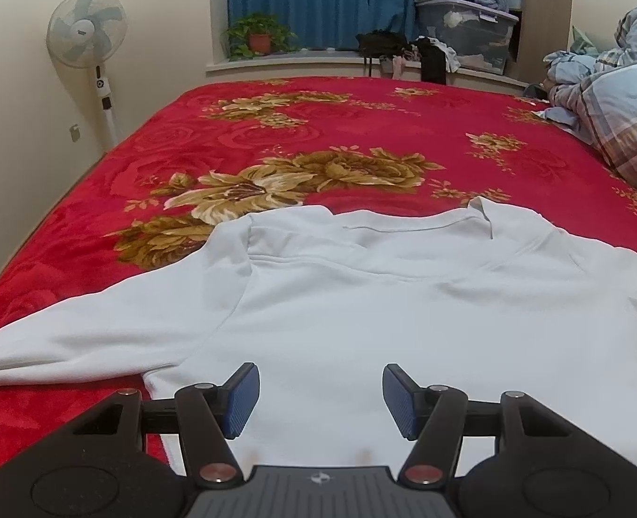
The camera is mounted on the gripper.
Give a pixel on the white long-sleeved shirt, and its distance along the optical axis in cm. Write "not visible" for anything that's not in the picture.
380,301, 29 cm
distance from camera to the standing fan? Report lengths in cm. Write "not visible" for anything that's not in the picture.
about 116 cm
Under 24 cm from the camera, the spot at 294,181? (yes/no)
no
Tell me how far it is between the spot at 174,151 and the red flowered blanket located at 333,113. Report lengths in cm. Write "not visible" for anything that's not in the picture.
about 43 cm
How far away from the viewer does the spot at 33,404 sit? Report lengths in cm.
about 20 cm
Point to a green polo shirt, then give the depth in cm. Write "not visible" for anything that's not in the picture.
not visible
